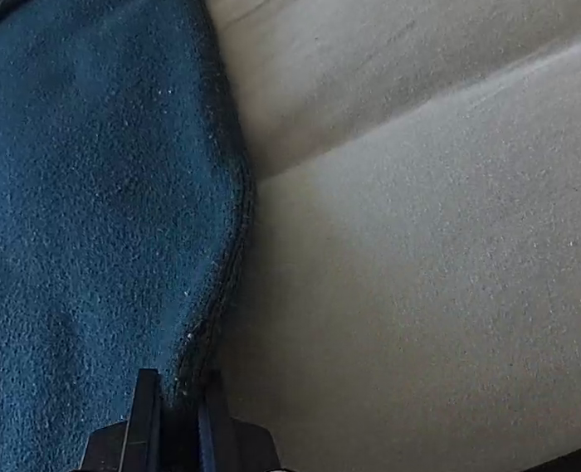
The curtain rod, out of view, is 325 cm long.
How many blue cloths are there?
one
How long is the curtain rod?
325 cm
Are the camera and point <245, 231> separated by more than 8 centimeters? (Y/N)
Y
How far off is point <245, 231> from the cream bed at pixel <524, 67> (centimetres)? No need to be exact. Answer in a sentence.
The distance is about 13 centimeters.
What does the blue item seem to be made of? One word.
fabric
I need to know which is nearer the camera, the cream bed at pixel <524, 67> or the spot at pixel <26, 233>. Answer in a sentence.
The cream bed sits closer.
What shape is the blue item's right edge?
gently curved
